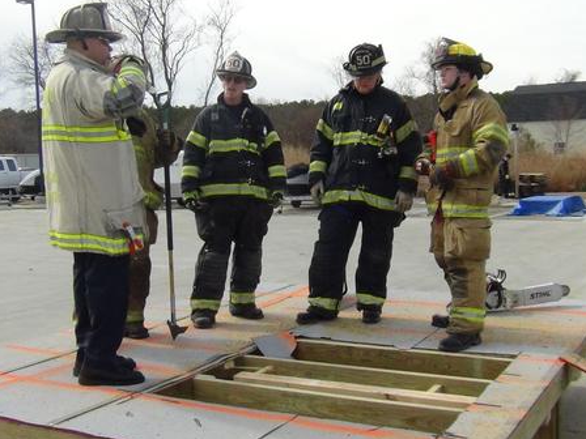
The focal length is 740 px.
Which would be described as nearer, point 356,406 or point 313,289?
point 356,406

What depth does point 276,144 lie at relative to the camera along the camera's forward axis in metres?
5.28

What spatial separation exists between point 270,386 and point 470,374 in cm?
114

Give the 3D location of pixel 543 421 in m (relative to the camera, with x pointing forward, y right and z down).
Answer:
(3.41, 1.16, 0.94)

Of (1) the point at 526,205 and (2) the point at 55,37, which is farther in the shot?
(1) the point at 526,205

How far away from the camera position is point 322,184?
5.14 meters

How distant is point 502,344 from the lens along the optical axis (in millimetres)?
4298

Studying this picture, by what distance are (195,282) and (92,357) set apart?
5.08 feet

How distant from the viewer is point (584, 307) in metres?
5.15

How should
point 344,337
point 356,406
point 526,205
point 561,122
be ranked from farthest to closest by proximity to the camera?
point 561,122 → point 526,205 → point 344,337 → point 356,406

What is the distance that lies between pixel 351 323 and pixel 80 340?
1.89m

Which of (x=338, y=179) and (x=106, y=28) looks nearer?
(x=106, y=28)

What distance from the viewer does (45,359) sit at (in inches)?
166

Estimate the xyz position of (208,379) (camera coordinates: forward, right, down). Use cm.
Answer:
(382, -43, 82)

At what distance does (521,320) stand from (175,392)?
2.38m

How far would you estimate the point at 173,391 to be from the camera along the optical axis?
3729 millimetres

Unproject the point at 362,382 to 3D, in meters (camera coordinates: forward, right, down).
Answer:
(3.96, 0.37, 0.87)

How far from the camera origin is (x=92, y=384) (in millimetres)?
3677

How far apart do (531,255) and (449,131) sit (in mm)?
7569

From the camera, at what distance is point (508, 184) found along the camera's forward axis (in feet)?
86.2

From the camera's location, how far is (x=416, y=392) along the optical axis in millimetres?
3606

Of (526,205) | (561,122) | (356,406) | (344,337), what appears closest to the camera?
(356,406)

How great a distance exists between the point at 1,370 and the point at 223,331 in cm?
138
